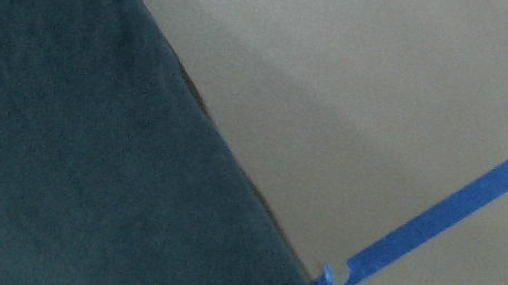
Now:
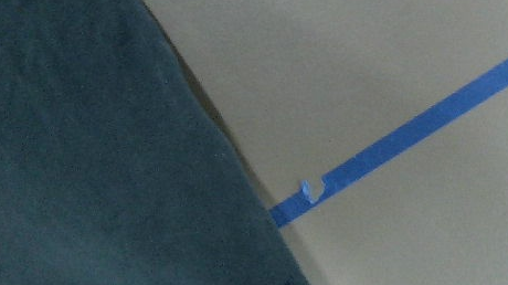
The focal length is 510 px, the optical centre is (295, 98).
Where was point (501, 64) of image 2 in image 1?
out of view
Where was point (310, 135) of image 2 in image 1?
[334, 212]
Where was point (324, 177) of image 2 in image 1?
[349, 260]
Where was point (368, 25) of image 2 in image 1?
[398, 90]
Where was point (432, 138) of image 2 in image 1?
[473, 218]
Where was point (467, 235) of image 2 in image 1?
out of view
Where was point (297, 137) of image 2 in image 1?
[319, 214]
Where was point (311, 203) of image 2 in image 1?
out of view
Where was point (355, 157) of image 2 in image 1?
[384, 238]
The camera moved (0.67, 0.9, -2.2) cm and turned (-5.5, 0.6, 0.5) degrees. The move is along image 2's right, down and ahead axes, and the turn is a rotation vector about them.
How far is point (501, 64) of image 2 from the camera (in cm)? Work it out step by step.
In image 1: out of view, so can't triangulate
Estimated depth ≈ 21.6 cm
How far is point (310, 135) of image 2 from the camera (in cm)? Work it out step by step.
In image 1: (334, 212)
Lens distortion: small
With the camera's turn undone = (334, 212) rotated by (5.5, -0.6, -0.5) degrees = (329, 161)
Shift in y = 161 − 135 = 26 px
Pixels from centre = 161 − 98 = 63 px
Depth = (focal length × move down − pixels from centre × move ahead) / shift = (510 × 0.9 − 63 × (-2.2)) / 26 = (459 − (-138.6)) / 26 = 597.6 / 26 = 23.0 cm
